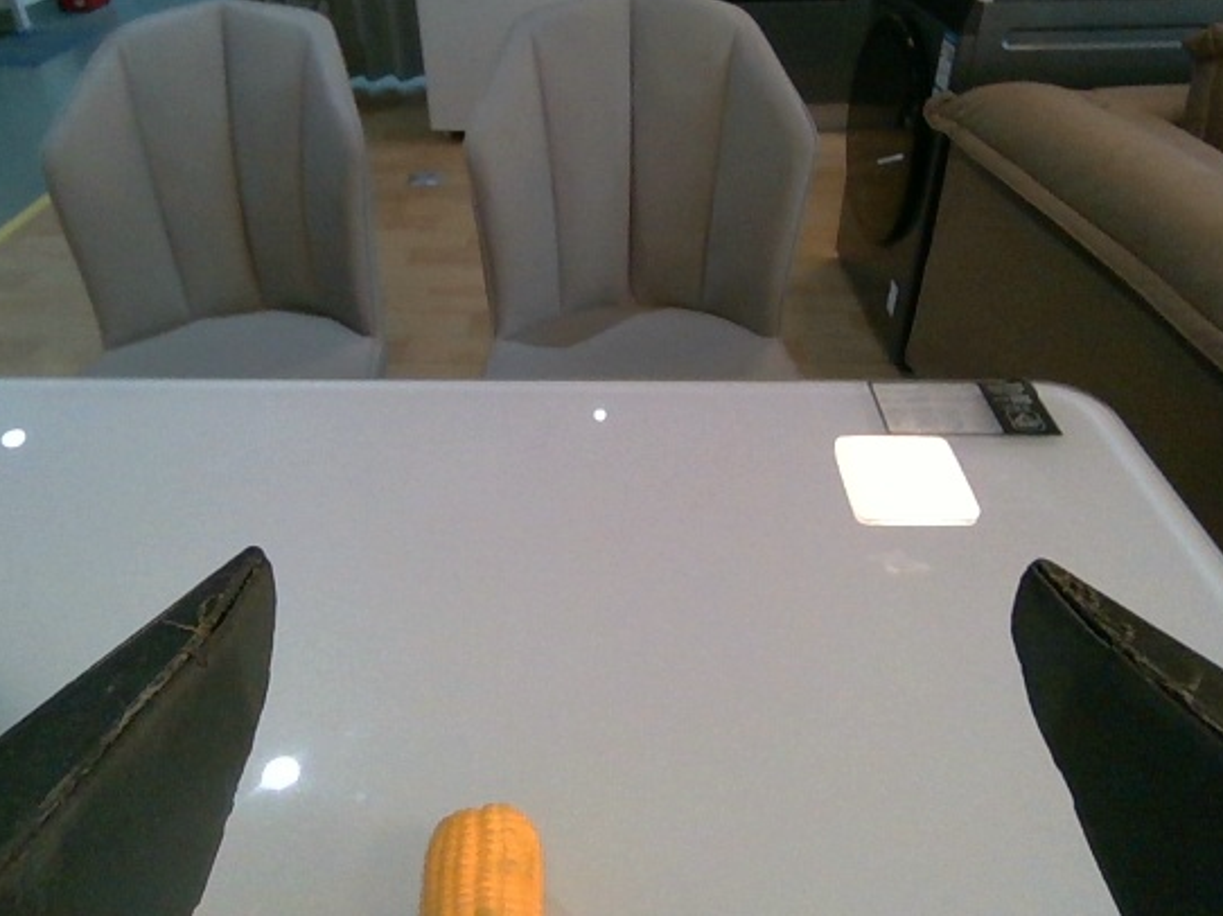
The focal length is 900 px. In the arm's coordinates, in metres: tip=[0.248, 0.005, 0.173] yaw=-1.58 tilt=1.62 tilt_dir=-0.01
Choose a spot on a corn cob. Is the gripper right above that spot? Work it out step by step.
Corn cob: at (486, 858)
Spot straight below the gripper: below the picture
Gap right in the picture: about -0.052 m
Gap up in the picture: about 0.160 m
Picture right, in the arm's axes = (cos(yaw), sin(yaw)) = (cos(-1.58), sin(-1.58)) = (-0.009, -1.000)
Picture up, in the arm's axes = (-sin(yaw), cos(yaw)) = (1.000, -0.009)
Move = gap right * picture right + gap up * picture up = -0.052 * (-0.009, -1.000) + 0.160 * (1.000, -0.009) = (0.160, 0.051) m
Target = tip + move = (0.248, 0.005) + (0.160, 0.051) = (0.408, 0.056) m
Length of the move = sqrt(0.160^2 + 0.051^2) = 0.168 m
Lined up (within 0.02 m)? 0.168 >= 0.02, so no
